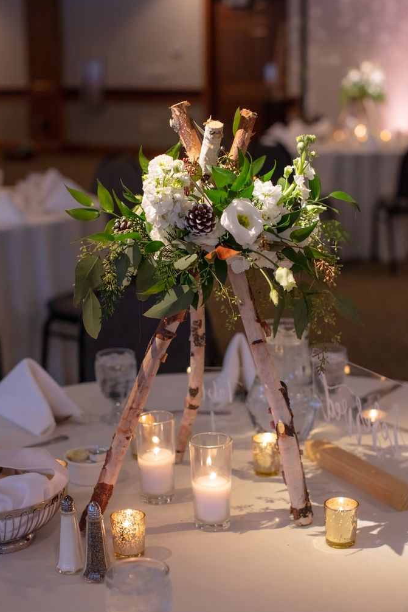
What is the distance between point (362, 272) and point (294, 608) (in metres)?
6.00

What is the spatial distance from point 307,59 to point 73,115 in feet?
13.1

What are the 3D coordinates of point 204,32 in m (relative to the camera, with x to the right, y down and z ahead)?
(0.00, -3.71, 11.19)

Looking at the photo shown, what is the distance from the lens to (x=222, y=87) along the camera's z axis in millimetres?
11234

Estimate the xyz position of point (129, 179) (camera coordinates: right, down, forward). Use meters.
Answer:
(-0.45, -0.76, 4.95)

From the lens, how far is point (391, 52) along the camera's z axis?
30.7ft

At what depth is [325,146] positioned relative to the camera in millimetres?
7591

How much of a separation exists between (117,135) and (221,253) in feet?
36.8

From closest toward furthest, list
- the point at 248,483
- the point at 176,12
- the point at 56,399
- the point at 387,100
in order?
the point at 248,483 → the point at 56,399 → the point at 387,100 → the point at 176,12

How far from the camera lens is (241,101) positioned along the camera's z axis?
11.1 meters

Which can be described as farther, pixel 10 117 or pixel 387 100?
pixel 10 117

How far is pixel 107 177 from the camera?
499 cm

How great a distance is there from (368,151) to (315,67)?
10.0 ft

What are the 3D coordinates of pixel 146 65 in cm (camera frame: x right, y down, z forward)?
(-82, -340, 1164)

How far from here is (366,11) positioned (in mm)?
9440

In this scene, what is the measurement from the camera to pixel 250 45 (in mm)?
10935

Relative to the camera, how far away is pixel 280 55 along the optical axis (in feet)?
35.1

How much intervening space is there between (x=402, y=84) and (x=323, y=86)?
972 mm

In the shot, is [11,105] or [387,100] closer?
[387,100]

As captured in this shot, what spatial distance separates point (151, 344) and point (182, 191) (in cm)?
28

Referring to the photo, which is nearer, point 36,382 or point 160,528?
point 160,528

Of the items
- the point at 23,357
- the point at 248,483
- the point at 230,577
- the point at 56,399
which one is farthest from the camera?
the point at 23,357

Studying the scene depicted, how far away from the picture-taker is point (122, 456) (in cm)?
135
